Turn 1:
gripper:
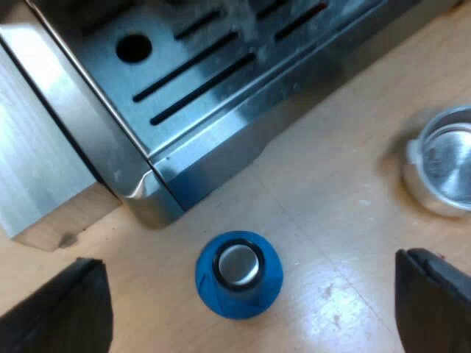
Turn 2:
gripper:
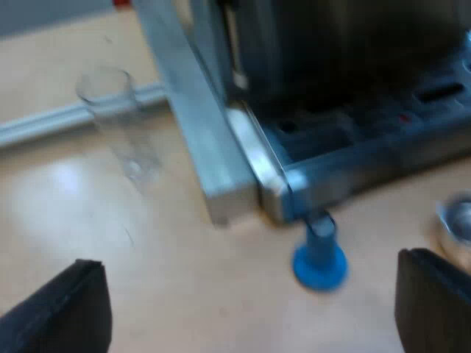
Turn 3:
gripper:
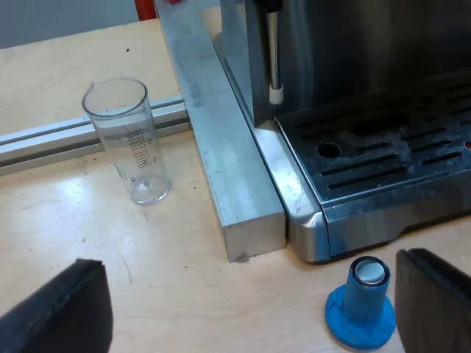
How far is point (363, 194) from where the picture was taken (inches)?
13.7in
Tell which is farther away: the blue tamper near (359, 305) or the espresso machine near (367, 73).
The espresso machine
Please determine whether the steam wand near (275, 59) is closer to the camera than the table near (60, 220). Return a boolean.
True
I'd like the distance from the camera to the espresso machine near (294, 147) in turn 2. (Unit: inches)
17.4in
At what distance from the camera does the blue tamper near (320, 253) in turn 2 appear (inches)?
15.0in
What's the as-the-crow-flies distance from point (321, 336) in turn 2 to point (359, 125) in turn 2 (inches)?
8.2in
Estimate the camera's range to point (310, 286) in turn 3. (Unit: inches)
14.2in
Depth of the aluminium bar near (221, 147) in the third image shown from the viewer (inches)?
16.0in
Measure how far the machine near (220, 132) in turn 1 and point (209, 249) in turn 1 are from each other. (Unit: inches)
2.7in
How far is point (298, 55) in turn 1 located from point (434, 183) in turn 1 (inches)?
4.4in
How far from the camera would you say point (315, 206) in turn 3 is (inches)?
13.5in
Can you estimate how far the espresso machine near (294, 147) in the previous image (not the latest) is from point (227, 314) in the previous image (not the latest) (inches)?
6.8in
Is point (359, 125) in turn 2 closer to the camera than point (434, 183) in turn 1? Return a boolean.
False
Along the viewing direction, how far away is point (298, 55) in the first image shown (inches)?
9.3in
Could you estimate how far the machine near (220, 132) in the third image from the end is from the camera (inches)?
9.0in
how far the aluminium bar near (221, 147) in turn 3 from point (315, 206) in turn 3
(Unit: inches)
4.4in
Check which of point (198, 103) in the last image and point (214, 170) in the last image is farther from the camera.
Point (198, 103) in the last image
